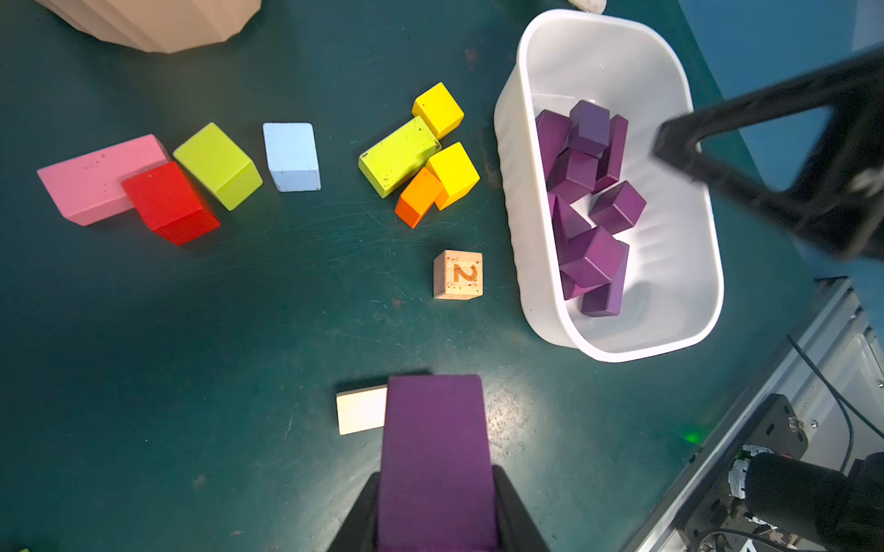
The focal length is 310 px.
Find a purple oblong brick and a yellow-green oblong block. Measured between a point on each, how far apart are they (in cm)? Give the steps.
Purple oblong brick: pixel (554, 125), depth: about 26.3 cm
Yellow-green oblong block: pixel (394, 159), depth: about 23.0 cm
Difference across the image: about 13.8 cm
Depth difference = 26.3 - 23.0 = 3.3 cm
Straight-line distance = sqrt(difference across the image^2 + depth difference^2) = sqrt(13.8^2 + 3.3^2) = 14.2 cm
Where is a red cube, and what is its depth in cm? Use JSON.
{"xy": [176, 213], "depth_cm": 17.5}
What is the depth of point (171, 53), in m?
0.206
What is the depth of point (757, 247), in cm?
36.7
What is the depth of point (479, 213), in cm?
26.3
